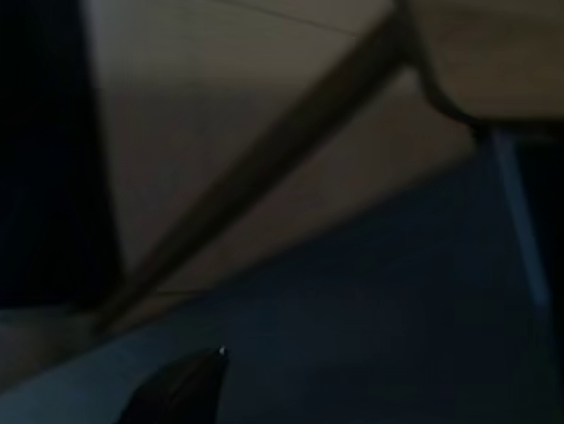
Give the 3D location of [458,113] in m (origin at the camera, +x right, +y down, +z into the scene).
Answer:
(0.109, -0.060, 0.380)

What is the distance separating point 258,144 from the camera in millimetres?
611

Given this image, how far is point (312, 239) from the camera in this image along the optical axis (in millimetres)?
242

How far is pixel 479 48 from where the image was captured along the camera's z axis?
41.0 centimetres

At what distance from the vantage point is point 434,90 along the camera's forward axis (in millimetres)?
377

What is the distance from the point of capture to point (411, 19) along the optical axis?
1.254ft

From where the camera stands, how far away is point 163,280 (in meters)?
0.787

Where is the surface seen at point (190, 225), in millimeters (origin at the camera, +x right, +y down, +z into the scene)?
(-98, 15, 703)

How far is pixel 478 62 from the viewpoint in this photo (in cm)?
40.3

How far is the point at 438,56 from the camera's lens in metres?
0.379

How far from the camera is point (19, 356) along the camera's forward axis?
2.938 ft
